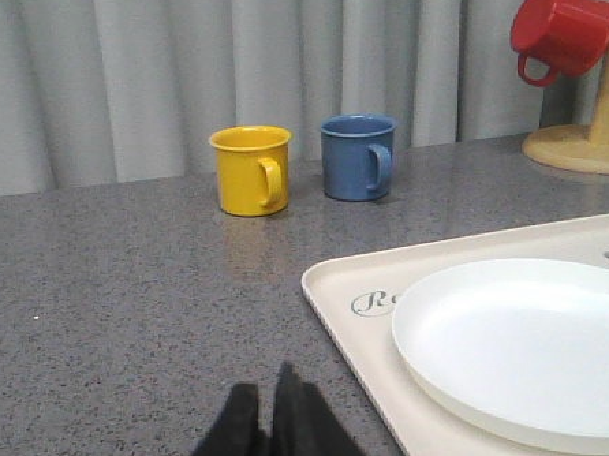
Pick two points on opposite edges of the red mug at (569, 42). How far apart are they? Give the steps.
True size ≈ 9.3 cm
Edge pixels: (512, 24), (602, 53)
Size in the image = √((602 - 512)² + (53 - 24)²) = 95 px
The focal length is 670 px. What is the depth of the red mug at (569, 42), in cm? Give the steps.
Depth = focal length × true size / size in the image = 670 × 9.3 / 95 = 65.6 cm
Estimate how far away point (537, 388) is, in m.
0.38
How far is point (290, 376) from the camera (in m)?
0.12
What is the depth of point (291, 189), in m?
0.70
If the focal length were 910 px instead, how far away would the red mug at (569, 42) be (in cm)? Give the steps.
Depth = focal length × true size / size in the image = 910 × 9.3 / 95 = 89.1 cm
